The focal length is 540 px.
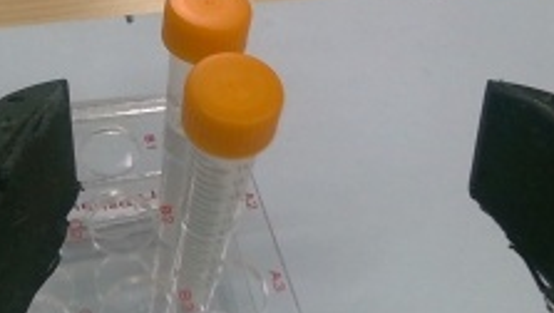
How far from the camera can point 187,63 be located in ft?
0.405

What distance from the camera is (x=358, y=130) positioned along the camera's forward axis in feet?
0.898

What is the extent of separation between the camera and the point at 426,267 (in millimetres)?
237

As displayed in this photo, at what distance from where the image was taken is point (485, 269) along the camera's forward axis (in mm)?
242

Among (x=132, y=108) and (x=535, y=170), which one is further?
(x=132, y=108)

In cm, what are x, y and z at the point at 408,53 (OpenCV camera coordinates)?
(7.5, -6.0, 31.6)

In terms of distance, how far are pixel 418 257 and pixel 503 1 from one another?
0.213 metres

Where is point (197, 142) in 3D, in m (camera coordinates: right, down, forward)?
(-0.017, -0.003, 0.112)

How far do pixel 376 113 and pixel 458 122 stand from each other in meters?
0.044

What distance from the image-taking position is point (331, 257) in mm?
230

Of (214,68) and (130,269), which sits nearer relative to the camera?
(214,68)

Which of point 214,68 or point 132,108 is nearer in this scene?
point 214,68

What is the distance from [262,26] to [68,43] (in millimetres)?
108

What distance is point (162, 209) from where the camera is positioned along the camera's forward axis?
5.72 inches

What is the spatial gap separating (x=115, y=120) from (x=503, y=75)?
0.242m

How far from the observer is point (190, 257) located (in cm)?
14.0

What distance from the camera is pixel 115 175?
5.95 inches
